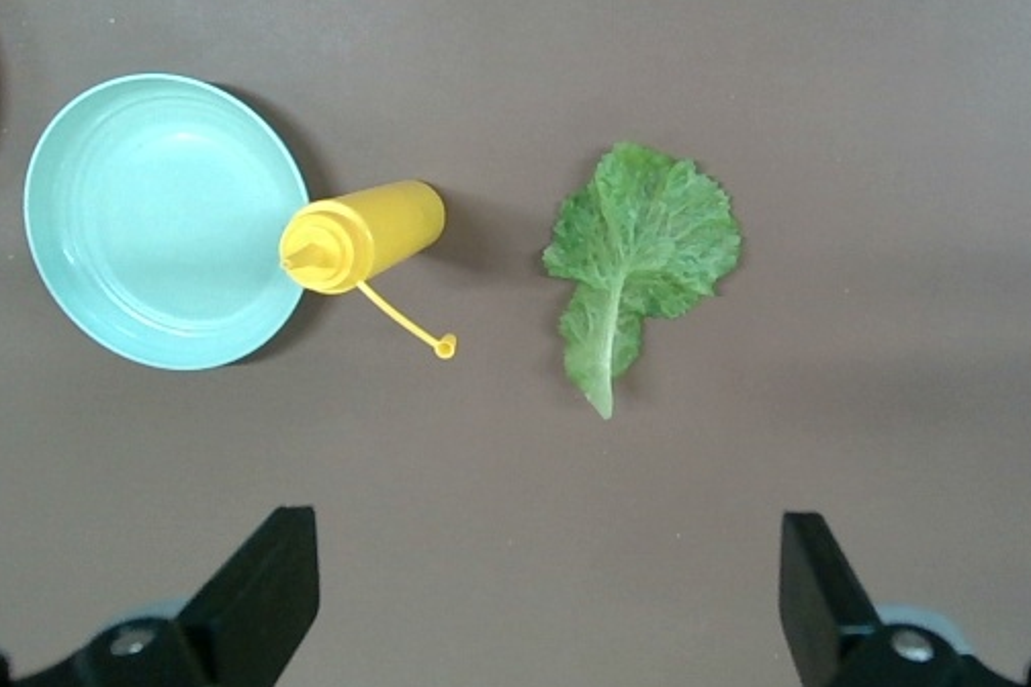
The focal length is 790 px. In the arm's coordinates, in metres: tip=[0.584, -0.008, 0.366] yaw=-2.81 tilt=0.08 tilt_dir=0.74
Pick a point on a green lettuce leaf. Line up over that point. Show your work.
Green lettuce leaf: at (647, 238)
Going straight down, the gripper lands at: (627, 255)
Offset right in the picture ≈ 0.012 m
Offset up in the picture ≈ 0.011 m
Picture right, in the arm's axes = (cos(yaw), sin(yaw)) = (cos(-2.81), sin(-2.81)) = (-0.946, -0.326)
Picture up, in the arm's axes = (-sin(yaw), cos(yaw)) = (0.326, -0.946)
Move = offset right × picture right + offset up × picture up = 0.012 × (-0.946, -0.326) + 0.011 × (0.326, -0.946) = (-0.008, -0.014) m
Target = tip + move = (0.584, -0.008) + (-0.008, -0.014) = (0.576, -0.022) m
Length of the move = √((-0.008)² + (-0.014)²) = 0.016 m
Lined up before the move (within 0.02 m)? 0.016 < 0.02, so yes
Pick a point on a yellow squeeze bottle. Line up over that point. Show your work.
Yellow squeeze bottle: at (350, 238)
Going straight down, the gripper lands at: (627, 255)
Offset right in the picture ≈ -0.130 m
Offset up in the picture ≈ 0.029 m
Picture right, in the arm's axes = (cos(yaw), sin(yaw)) = (cos(-2.81), sin(-2.81)) = (-0.946, -0.326)
Picture up, in the arm's axes = (-sin(yaw), cos(yaw)) = (0.326, -0.946)
Move = offset right × picture right + offset up × picture up = -0.130 × (-0.946, -0.326) + 0.029 × (0.326, -0.946) = (0.132, 0.015) m
Target = tip + move = (0.584, -0.008) + (0.132, 0.015) = (0.716, 0.007) m
Length of the move = √(0.132² + 0.015²) = 0.133 m
Lined up before the move (within 0.02 m)? 0.133 ≥ 0.02, so no
